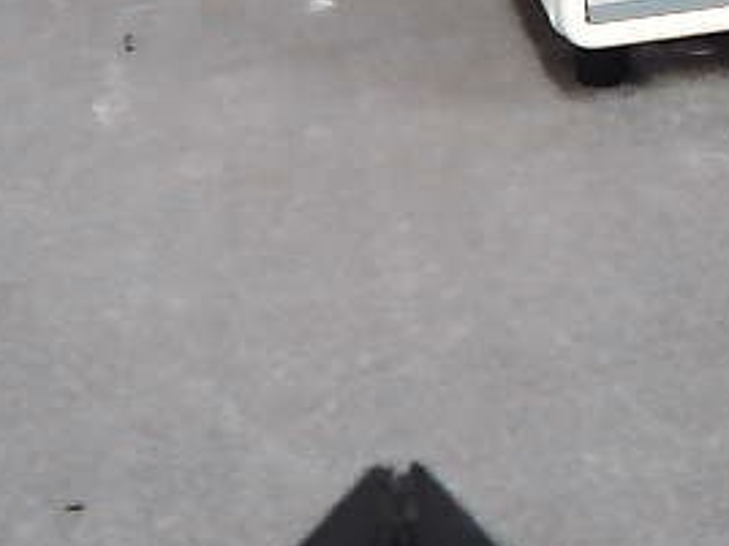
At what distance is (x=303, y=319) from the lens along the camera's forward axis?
0.324 m

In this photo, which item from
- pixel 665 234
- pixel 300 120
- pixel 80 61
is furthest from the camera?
pixel 80 61

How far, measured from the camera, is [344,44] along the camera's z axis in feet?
1.473

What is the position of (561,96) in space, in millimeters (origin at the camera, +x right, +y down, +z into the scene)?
(65, -58, 403)

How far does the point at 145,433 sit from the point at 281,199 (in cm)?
10.1

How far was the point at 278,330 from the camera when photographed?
0.321m

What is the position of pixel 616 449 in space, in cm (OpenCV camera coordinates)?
(5.6, 4.0, 27.6)

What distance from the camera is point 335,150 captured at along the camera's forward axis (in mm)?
390

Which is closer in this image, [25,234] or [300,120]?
[25,234]

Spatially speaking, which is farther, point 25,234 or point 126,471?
point 25,234

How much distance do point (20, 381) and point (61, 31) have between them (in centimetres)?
20.7

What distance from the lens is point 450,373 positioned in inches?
11.87

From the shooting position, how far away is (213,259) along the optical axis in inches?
13.78

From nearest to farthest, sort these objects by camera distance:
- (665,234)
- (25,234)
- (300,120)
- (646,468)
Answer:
(646,468) < (665,234) < (25,234) < (300,120)

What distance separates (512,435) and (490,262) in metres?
0.067

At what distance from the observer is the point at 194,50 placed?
456 millimetres

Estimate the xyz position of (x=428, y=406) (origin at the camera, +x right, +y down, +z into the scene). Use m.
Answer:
(0.015, 0.032, 0.293)

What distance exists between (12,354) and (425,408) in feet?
0.365

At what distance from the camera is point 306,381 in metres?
0.304

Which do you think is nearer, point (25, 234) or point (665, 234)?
point (665, 234)

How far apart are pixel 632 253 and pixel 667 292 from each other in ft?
0.063

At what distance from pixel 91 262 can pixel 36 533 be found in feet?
0.332

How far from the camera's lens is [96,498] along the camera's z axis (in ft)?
0.918
